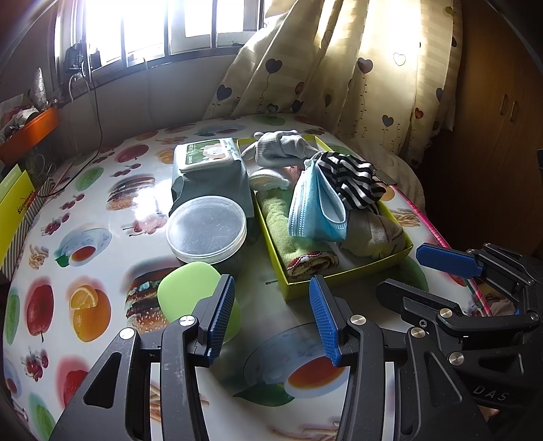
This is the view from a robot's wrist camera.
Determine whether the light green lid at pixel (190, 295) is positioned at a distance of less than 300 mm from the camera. yes
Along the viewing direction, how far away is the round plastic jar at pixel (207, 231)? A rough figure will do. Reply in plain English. The estimated depth of the round plastic jar at pixel (207, 231) from the camera is 164 mm.
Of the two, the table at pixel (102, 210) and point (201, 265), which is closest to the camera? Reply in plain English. Between the table at pixel (102, 210) and point (201, 265), the lens is nearest to point (201, 265).
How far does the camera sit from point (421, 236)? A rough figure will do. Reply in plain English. Point (421, 236) is at a depth of 244 mm.
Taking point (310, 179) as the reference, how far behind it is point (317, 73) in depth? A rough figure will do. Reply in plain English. In this image, point (317, 73) is behind point (310, 179) by roughly 303 mm.
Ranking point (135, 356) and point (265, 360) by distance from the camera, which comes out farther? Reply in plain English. Between point (135, 356) and point (265, 360), the one lying at greater depth is point (265, 360).
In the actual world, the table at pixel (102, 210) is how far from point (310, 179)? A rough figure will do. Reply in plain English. Straight-line distance, the table at pixel (102, 210) to point (310, 179): 319 mm.
